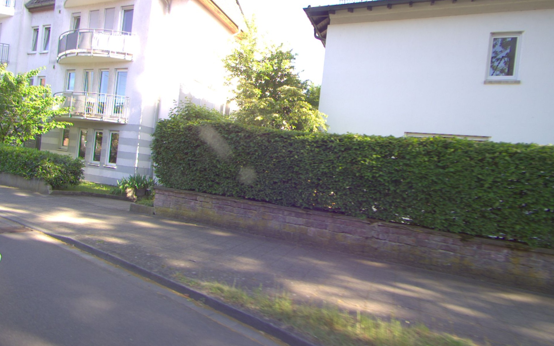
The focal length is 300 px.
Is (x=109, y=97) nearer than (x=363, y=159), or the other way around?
(x=363, y=159)

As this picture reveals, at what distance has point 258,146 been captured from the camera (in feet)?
20.7

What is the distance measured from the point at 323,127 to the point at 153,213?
5.50 m

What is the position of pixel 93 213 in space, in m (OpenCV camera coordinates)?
(-4.41, 0.95, 7.29)

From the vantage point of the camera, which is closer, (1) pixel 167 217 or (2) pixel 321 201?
(2) pixel 321 201

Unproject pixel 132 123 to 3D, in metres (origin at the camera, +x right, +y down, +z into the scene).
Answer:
(-6.40, -2.12, 13.48)

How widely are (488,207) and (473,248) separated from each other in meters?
0.83

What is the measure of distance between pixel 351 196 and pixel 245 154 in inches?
91.6

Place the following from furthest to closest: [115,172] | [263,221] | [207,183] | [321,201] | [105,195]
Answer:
1. [115,172]
2. [105,195]
3. [207,183]
4. [263,221]
5. [321,201]

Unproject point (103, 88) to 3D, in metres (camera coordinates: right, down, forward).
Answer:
(-9.22, -4.32, 16.23)

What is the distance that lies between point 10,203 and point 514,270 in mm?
10833

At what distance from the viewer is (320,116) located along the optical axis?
10777 mm

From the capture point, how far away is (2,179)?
32.4 feet

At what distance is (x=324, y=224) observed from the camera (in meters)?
5.78

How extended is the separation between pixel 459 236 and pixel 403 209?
947 millimetres

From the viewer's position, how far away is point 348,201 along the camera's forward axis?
5622 millimetres

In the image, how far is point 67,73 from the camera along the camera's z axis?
15.5 meters

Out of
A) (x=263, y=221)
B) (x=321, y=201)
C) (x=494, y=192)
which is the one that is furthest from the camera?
(x=263, y=221)

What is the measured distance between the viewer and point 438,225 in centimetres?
502

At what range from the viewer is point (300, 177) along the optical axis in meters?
5.95

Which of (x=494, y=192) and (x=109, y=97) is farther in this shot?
(x=109, y=97)

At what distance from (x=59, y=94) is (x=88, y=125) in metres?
2.76

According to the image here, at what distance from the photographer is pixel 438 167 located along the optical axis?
5.23 meters
